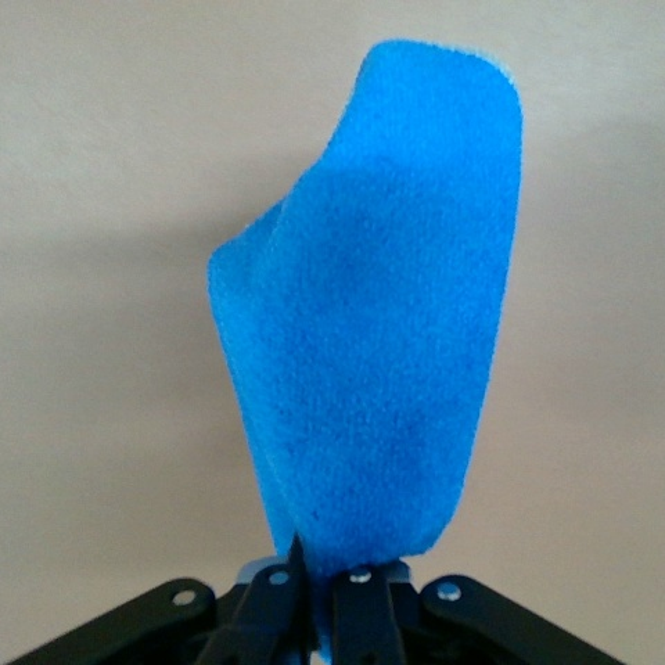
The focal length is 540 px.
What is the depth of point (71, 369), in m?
0.430
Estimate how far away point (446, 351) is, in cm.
12.0
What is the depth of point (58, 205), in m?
0.387
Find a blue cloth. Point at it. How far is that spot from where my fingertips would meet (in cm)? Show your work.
Where the fingertips would meet: pixel (333, 529), depth: about 16.4 cm
Blue cloth: pixel (358, 297), depth: about 11.5 cm
Forward = object depth - fingertip depth = 11.5 - 16.4 = -4.9 cm
Right of the fingertips: about 0.8 cm
Down from the fingertips: about -6.8 cm
Distance = sqrt(forward^2 + right^2 + down^2) = sqrt((-4.9)^2 + 0.8^2 + (-6.8)^2) = 8.4 cm
